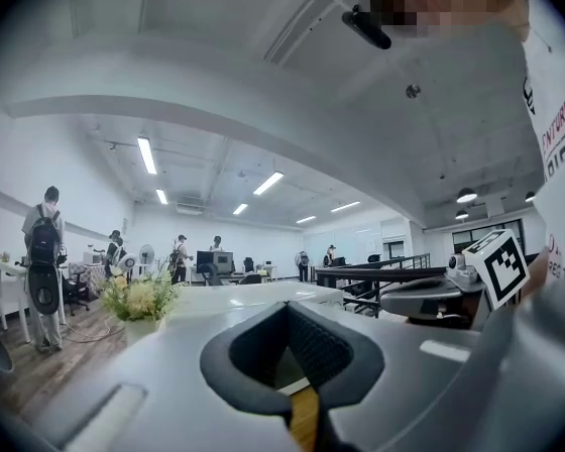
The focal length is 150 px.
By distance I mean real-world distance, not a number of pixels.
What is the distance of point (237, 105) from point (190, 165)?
310.7 centimetres

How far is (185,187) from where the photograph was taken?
4.412 metres

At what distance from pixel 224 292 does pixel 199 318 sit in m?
0.177

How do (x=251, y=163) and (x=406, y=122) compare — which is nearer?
(x=406, y=122)

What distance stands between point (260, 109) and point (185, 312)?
158.8cm

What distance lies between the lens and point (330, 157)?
5.328 feet

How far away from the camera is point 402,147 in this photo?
8.968 feet

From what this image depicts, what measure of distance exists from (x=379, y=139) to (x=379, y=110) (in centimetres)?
64.2

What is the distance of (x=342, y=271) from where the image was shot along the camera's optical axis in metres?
1.126

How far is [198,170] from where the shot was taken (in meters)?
3.658

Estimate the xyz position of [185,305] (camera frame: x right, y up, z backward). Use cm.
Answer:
(-18.6, -15.0, -24.2)

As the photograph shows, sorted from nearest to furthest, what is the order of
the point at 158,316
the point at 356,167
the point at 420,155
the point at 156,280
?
the point at 158,316 < the point at 156,280 < the point at 356,167 < the point at 420,155

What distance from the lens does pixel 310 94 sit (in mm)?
1683

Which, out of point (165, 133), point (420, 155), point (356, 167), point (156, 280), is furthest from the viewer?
point (420, 155)

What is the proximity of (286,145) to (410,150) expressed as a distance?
10.888 feet

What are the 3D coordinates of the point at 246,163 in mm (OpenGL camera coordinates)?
(-923, 1594, -3703)

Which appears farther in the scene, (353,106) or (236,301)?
(353,106)

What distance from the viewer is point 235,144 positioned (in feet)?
9.822

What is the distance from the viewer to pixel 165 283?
10.30 inches

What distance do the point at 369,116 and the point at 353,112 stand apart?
0.328 metres

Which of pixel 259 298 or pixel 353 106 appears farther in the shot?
pixel 353 106

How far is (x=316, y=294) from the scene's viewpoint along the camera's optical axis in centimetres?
36.0

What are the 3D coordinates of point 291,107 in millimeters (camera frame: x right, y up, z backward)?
(86, 1309, -1429)
